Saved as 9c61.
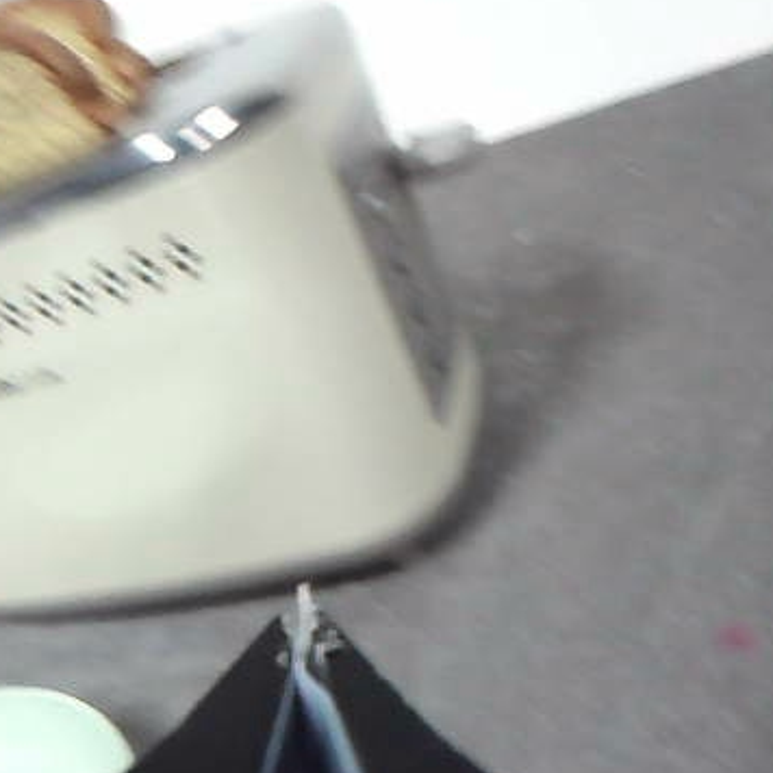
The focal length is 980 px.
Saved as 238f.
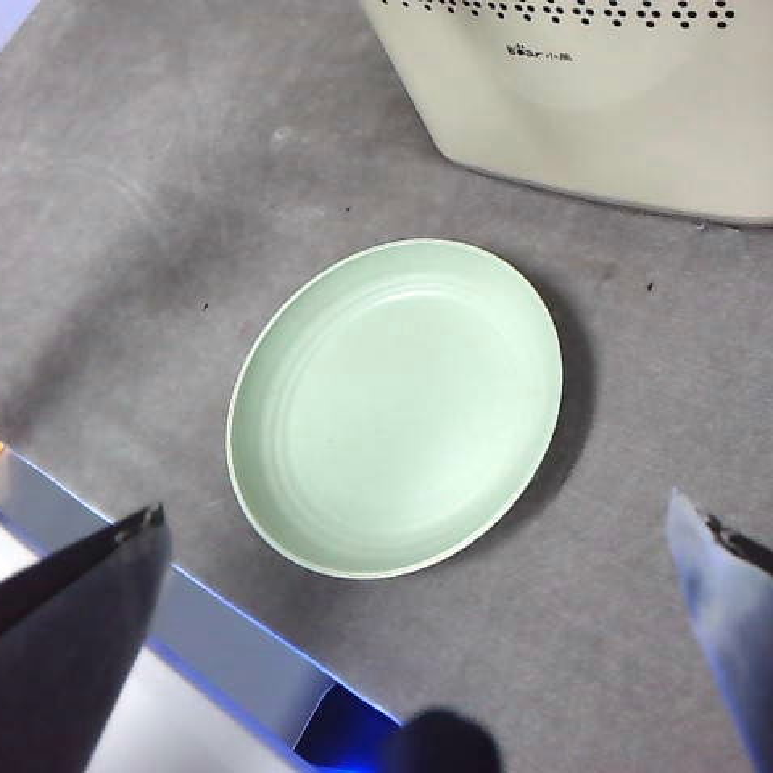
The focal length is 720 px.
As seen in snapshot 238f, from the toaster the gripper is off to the left.
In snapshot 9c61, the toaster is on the left.
